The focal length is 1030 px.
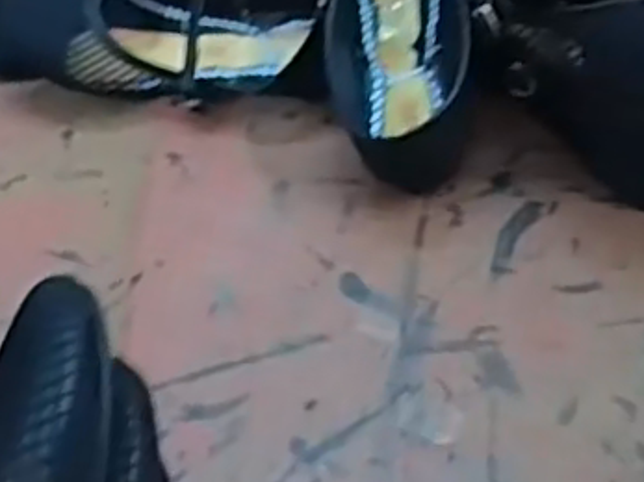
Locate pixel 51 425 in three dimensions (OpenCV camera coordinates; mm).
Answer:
(-86, 59, 332)

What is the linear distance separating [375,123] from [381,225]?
62 millimetres

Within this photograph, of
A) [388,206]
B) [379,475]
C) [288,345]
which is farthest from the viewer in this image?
[388,206]

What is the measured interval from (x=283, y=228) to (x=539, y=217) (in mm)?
140

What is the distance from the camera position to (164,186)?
605 millimetres

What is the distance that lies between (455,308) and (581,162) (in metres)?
0.121

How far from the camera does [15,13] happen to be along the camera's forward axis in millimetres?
690

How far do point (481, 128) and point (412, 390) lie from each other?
0.566ft

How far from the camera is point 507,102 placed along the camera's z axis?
59.6cm

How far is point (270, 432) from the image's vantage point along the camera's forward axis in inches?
19.36

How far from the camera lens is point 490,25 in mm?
539

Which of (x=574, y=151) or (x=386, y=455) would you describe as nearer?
(x=386, y=455)

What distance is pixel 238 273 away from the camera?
55.3cm

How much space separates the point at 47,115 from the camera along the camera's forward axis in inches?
26.39

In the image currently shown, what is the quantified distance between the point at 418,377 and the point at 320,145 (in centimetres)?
16.9

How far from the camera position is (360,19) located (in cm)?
60.9

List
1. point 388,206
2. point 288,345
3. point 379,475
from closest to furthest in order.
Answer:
point 379,475
point 288,345
point 388,206

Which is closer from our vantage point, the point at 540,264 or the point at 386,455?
the point at 386,455

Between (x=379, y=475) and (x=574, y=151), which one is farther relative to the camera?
(x=574, y=151)

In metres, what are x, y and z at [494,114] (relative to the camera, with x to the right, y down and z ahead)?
(0.100, -0.074, 0.598)

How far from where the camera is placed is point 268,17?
656mm

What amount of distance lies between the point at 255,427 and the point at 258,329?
0.185 feet

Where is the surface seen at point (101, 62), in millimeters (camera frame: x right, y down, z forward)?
(-138, -112, 638)
